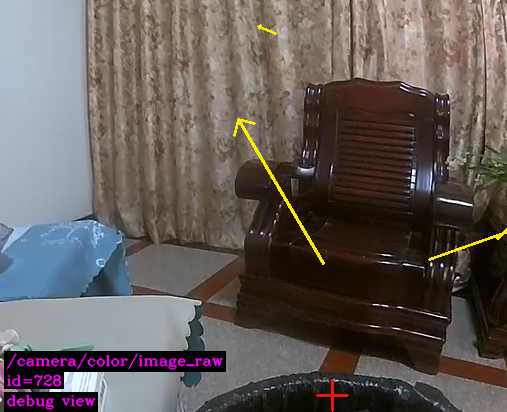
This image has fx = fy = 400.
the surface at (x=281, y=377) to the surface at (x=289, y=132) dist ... 1.84 m
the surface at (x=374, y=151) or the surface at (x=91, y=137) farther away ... the surface at (x=91, y=137)
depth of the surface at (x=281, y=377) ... 0.40 m
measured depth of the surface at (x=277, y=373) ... 1.22 m
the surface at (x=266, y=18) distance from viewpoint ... 2.07 m
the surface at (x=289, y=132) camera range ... 2.14 m
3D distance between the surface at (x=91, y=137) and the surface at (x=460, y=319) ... 2.51 m
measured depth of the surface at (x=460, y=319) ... 1.59 m
